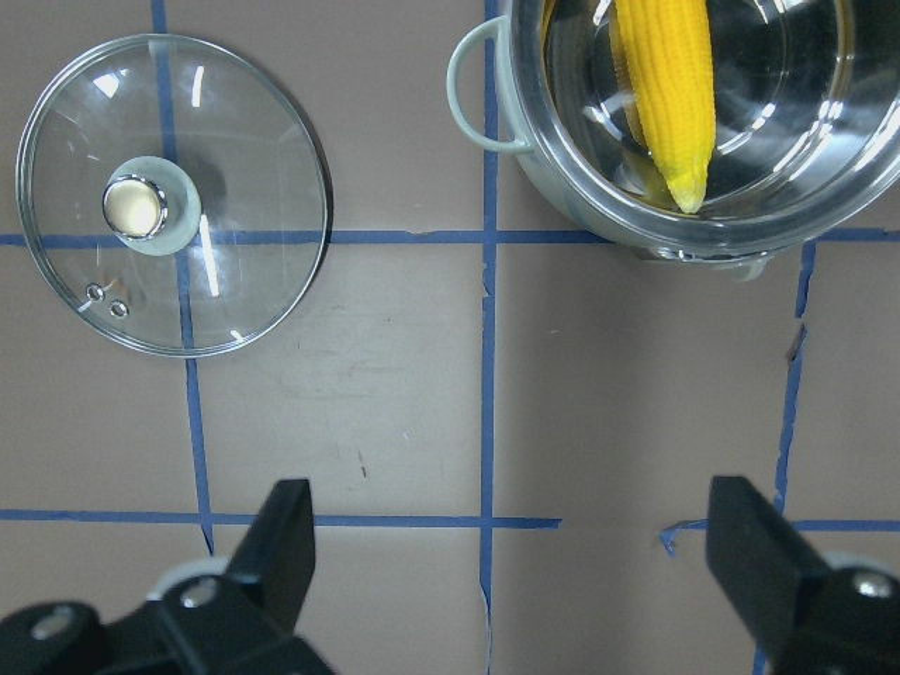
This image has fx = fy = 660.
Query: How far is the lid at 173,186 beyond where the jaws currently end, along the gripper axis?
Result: 12.2 inches
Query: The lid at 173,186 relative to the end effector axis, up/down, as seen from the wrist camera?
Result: 3.1 inches up
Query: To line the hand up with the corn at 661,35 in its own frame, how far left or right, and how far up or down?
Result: 3.8 inches right, 6.3 inches up
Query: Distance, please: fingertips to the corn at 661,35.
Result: 12.5 inches
